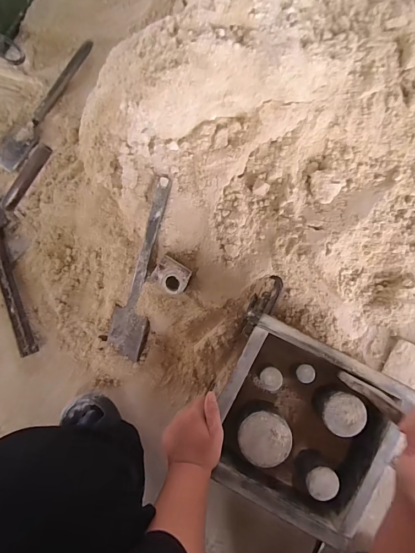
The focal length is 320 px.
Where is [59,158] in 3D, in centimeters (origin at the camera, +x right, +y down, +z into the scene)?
(-28.7, -22.9, 63.0)

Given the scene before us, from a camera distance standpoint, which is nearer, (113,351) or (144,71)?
(144,71)

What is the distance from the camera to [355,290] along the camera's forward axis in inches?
22.34

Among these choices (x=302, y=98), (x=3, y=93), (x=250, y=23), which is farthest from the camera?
(x=3, y=93)

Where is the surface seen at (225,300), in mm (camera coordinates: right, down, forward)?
(30, 40, 539)

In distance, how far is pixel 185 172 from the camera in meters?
0.520

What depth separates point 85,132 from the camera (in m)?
0.524

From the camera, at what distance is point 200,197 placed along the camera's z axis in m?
0.516

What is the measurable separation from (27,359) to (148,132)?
453 mm

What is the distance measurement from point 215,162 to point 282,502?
501mm

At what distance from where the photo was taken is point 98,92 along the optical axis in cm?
50.2

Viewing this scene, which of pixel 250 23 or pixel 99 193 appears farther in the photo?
pixel 99 193

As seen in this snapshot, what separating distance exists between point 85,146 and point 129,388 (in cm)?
42.5

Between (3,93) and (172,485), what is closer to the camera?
(172,485)

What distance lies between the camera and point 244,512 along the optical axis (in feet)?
1.784

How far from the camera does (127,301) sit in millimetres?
556

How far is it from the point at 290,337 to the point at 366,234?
0.240m

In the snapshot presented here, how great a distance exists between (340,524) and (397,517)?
7.71 inches

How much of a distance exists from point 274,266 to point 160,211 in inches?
8.00

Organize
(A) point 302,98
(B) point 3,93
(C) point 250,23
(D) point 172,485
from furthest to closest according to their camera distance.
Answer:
(B) point 3,93 → (A) point 302,98 → (C) point 250,23 → (D) point 172,485

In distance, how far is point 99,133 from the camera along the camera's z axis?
0.508m

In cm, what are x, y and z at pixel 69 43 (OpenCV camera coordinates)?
(-28.2, -47.4, 66.8)

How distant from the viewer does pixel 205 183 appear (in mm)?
515
